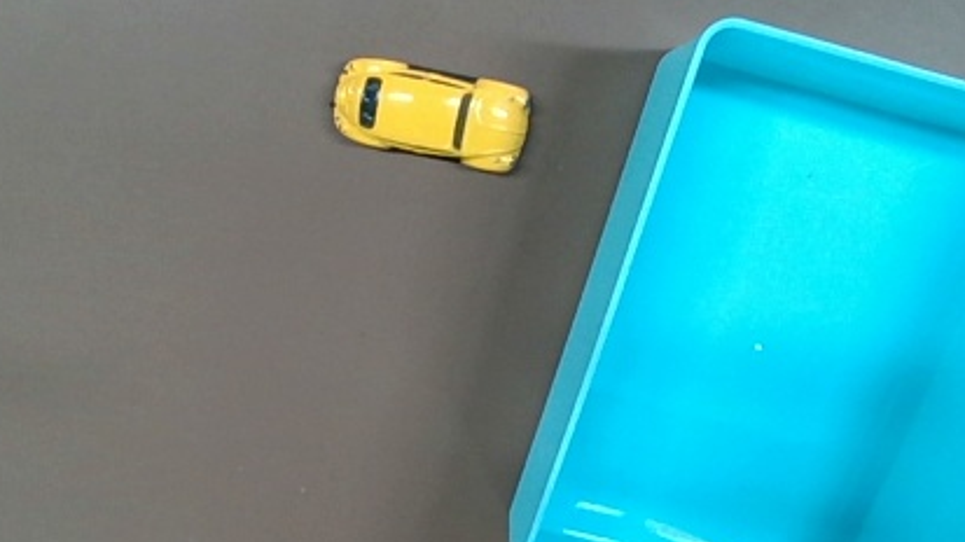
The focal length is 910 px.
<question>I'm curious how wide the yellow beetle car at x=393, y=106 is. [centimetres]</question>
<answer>4.4 cm.</answer>
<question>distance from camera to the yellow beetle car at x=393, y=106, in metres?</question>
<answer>0.482 m.</answer>
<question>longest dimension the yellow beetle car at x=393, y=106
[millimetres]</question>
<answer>108 mm.</answer>
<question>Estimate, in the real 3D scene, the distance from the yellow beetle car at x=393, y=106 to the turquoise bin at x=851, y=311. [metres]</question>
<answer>0.299 m.</answer>
